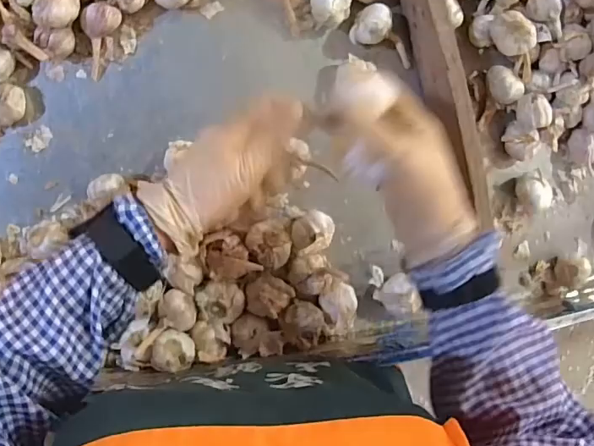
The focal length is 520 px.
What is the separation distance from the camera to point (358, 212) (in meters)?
0.578

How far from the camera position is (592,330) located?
5.992ft

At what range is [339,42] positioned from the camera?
541 millimetres

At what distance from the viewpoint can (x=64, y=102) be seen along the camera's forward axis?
52.2cm

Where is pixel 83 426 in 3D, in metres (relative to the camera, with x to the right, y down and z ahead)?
(-0.118, 0.113, 0.256)

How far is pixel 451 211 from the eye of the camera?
1.279 ft

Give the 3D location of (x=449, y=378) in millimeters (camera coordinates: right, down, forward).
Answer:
(128, 130, 411)

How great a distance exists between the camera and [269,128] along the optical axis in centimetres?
37.8

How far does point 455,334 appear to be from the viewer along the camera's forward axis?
398mm

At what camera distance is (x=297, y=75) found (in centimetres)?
54.9

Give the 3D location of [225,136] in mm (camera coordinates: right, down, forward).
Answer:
(-52, -63, 373)

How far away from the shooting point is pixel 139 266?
0.368 m
